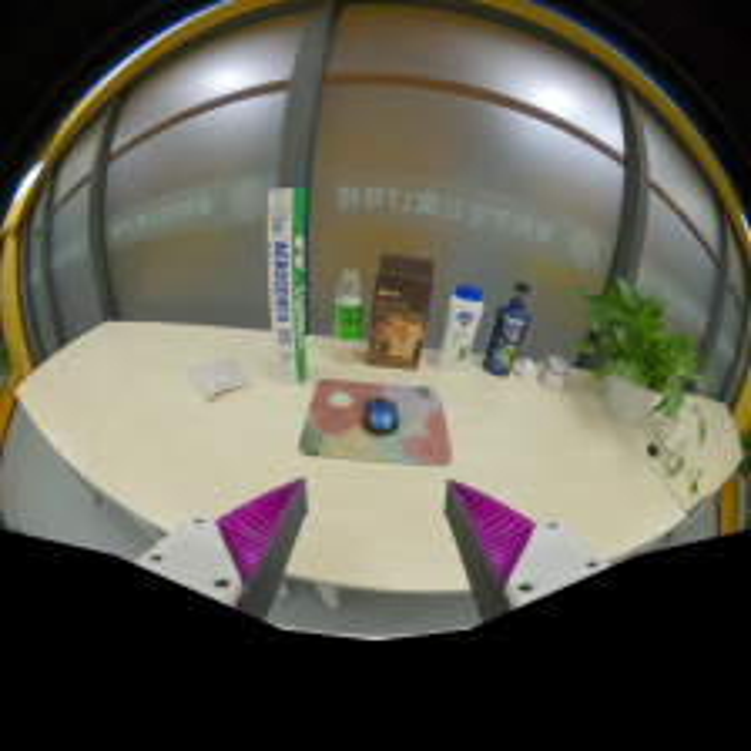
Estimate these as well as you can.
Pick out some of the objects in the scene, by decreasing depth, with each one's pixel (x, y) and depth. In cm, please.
1. crumpled white tissue: [524, 370]; 68.8 cm
2. small white jar: [554, 373]; 64.2 cm
3. dark blue pump bottle: [511, 320]; 60.6 cm
4. white bottle: [467, 306]; 59.3 cm
5. clear plastic bottle: [350, 290]; 58.4 cm
6. brown box: [400, 296]; 57.9 cm
7. colorful mouse pad: [333, 417]; 52.6 cm
8. blue computer mouse: [380, 417]; 49.2 cm

